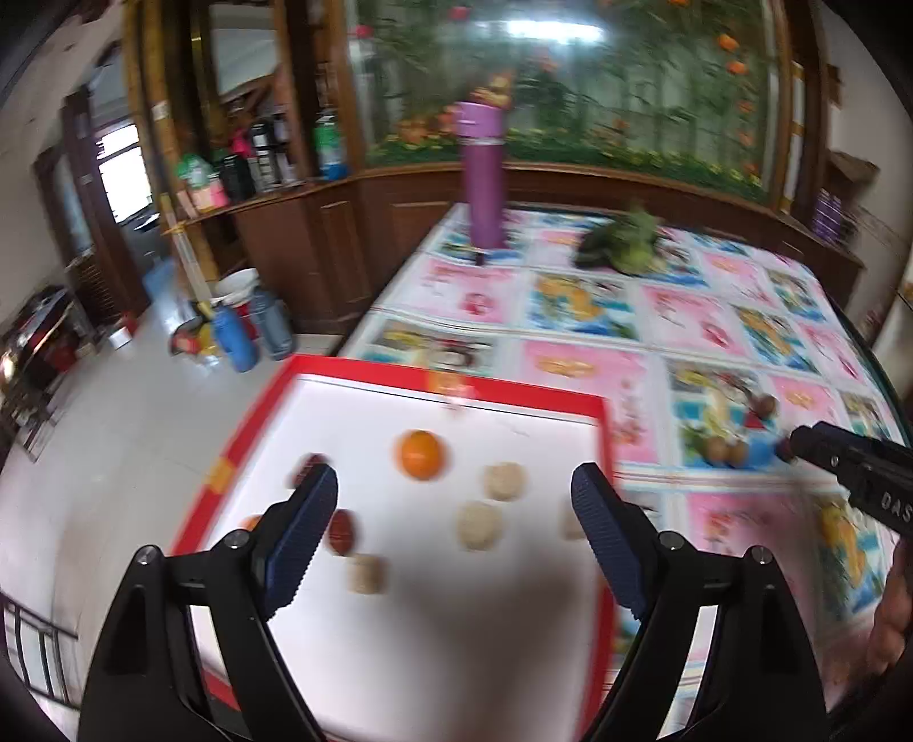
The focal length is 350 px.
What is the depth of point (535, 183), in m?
1.111
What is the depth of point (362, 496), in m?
0.219
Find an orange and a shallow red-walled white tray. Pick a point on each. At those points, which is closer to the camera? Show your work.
Orange: at (423, 454), depth: about 21.4 cm
Shallow red-walled white tray: at (473, 645), depth: about 14.9 cm
Comparison: 14.9 < 21.4
Answer: shallow red-walled white tray
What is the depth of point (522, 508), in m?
0.210
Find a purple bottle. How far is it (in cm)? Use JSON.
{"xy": [480, 124], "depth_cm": 37.4}
